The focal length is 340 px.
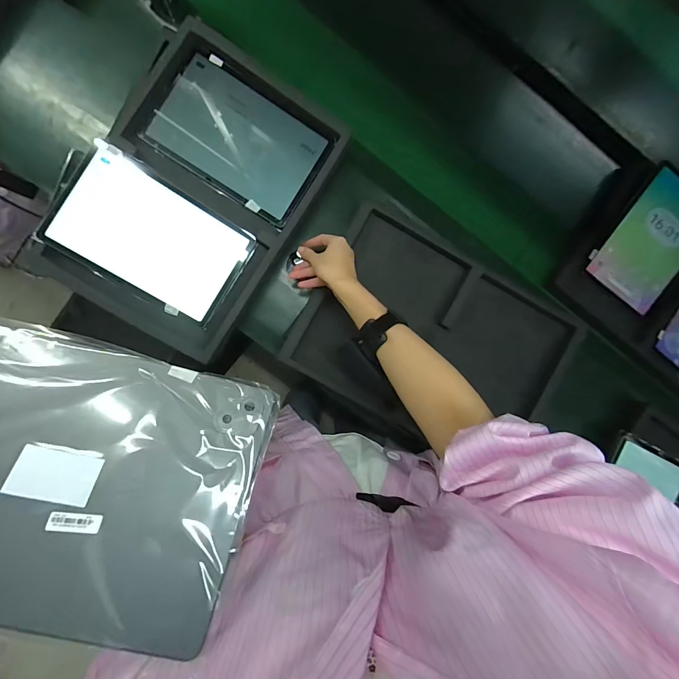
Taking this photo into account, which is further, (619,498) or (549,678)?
(619,498)

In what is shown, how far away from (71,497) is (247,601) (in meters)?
0.132

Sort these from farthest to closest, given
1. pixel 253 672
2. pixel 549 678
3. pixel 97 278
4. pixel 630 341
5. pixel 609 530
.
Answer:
pixel 630 341, pixel 97 278, pixel 609 530, pixel 253 672, pixel 549 678

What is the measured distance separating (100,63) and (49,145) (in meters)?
0.166

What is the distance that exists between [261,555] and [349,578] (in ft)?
0.229

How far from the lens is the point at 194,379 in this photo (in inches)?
10.38

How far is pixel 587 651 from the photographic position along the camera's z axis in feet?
0.542

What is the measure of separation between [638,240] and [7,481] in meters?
1.026

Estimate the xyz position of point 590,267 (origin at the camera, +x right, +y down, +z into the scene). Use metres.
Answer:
(0.519, -0.148, 0.707)

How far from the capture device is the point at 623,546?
20.5 centimetres

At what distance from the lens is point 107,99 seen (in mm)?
593

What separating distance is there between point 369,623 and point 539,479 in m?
0.147

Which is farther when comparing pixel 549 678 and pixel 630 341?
pixel 630 341

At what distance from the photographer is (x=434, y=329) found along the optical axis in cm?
58.7

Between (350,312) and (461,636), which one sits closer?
(461,636)

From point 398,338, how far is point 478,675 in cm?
28.5

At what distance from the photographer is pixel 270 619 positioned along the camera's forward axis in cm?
20.6

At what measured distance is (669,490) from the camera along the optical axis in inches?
27.47

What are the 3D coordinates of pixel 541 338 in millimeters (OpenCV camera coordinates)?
(338, -1, 574)

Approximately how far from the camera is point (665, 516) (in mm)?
197

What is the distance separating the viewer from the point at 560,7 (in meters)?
1.145

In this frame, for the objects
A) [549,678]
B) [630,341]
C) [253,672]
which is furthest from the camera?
[630,341]

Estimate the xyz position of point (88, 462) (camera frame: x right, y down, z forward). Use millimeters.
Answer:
(-169, 83, 231)
